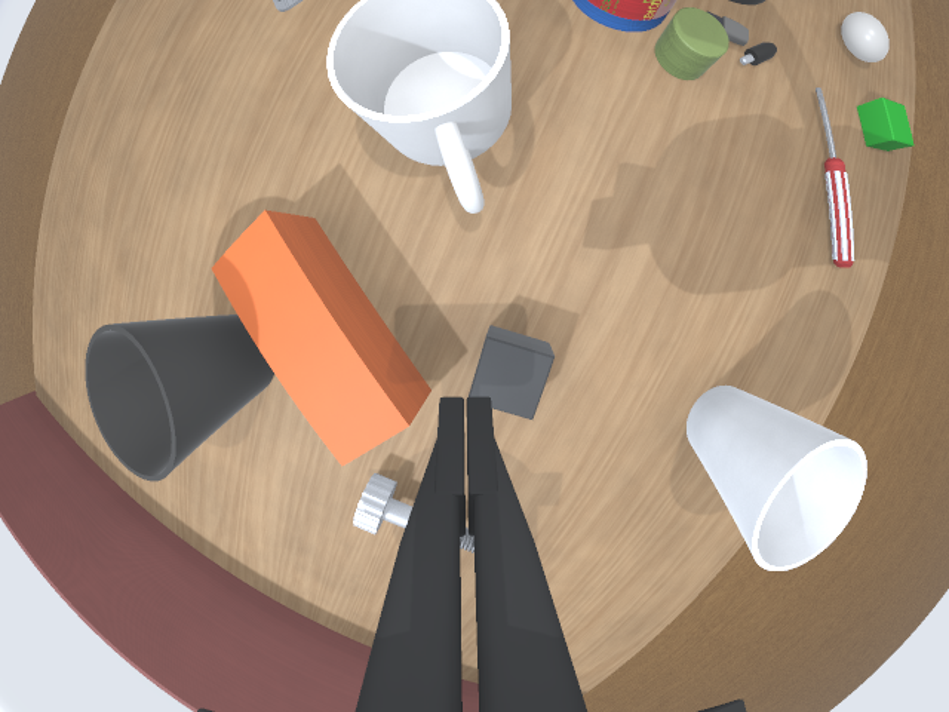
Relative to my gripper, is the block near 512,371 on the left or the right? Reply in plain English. The block near 512,371 lies to the gripper's right.
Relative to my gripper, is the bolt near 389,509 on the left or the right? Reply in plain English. The bolt near 389,509 lies to the gripper's left.
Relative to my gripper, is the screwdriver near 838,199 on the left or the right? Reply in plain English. The screwdriver near 838,199 lies to the gripper's right.
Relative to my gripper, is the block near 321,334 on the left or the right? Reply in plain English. The block near 321,334 lies to the gripper's left.
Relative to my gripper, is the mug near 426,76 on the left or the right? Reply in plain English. The mug near 426,76 lies to the gripper's left.
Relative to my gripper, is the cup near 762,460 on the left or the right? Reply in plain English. The cup near 762,460 lies to the gripper's right.
